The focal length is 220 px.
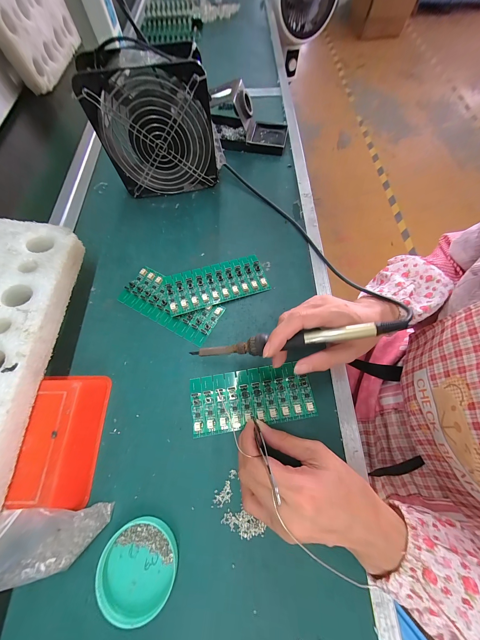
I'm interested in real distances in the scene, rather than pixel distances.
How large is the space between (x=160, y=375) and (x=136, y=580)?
0.180 meters

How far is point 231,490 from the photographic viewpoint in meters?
0.220

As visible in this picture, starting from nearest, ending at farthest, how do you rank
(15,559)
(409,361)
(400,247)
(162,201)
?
(15,559) < (409,361) < (162,201) < (400,247)

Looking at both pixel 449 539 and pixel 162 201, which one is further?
pixel 162 201

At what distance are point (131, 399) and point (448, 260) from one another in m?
0.434

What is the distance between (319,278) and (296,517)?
0.262 meters

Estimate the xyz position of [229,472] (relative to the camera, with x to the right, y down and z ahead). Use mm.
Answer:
(-11, 159, 226)

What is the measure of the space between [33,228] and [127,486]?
0.312 m

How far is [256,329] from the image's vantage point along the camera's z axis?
0.284 meters

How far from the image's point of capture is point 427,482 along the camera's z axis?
0.294 m

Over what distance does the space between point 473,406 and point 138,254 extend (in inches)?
16.75

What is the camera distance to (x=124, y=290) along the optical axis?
0.304 m

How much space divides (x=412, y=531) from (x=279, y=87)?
75.3cm

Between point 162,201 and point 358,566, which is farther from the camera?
point 162,201

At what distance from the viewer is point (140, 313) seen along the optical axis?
0.292m

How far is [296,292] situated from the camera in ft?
0.993

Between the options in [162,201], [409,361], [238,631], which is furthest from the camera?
[162,201]

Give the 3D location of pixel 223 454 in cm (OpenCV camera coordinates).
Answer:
(-1.8, 14.4, 23.3)

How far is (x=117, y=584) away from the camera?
19.1 centimetres

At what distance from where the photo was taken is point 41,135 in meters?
0.516

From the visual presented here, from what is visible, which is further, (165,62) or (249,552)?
(165,62)

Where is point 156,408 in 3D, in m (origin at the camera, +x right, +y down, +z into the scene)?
(-0.096, 0.102, 0.249)

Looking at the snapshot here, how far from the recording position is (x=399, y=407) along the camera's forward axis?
321 mm
